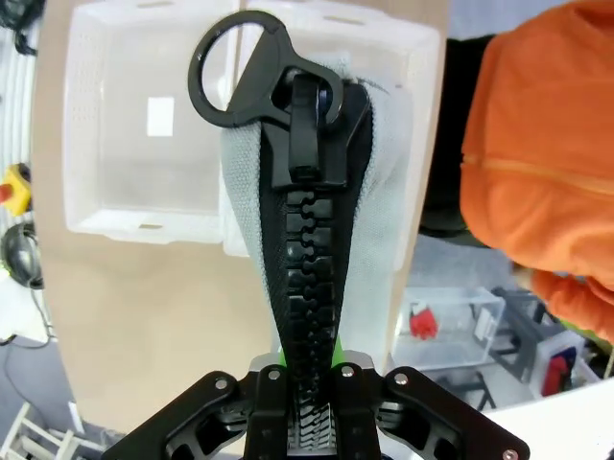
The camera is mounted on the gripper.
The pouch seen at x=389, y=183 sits 11.4 centimeters from the camera.
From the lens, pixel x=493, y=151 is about 41.2 centimeters away.
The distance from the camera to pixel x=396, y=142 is 10.5 centimeters.
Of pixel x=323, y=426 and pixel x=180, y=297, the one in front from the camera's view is pixel x=323, y=426.
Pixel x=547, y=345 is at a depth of 114.4 centimeters.
